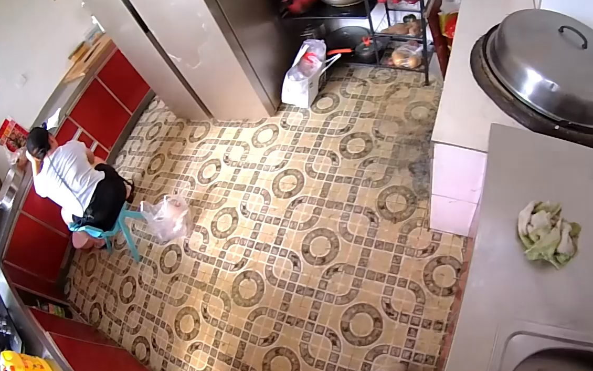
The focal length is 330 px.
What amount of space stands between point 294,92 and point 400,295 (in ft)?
4.40

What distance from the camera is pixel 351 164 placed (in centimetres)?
176.0

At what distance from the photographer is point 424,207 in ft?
4.84

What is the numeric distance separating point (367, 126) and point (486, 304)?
148.5 centimetres

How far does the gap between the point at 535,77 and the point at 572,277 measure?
2.179ft

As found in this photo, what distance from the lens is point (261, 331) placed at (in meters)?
1.45

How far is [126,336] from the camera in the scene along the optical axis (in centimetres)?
170.2

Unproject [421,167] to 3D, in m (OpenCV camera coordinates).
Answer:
(0.642, -0.107, 1.598)

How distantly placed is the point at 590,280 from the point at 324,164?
1.48m

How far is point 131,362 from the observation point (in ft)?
5.21

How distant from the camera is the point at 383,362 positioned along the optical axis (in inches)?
46.13

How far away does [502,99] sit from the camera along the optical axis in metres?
0.86

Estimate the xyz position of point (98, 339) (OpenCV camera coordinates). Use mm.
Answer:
(-1510, 1000, 1836)

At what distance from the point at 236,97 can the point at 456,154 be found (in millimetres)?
1535

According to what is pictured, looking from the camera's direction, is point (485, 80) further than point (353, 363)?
No

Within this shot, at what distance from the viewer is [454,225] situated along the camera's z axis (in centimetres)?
125.3

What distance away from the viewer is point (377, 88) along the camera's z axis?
78.97 inches

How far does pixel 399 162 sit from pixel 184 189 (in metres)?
1.39

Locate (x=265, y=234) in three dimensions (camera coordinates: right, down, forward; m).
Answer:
(-0.170, 0.255, 1.720)
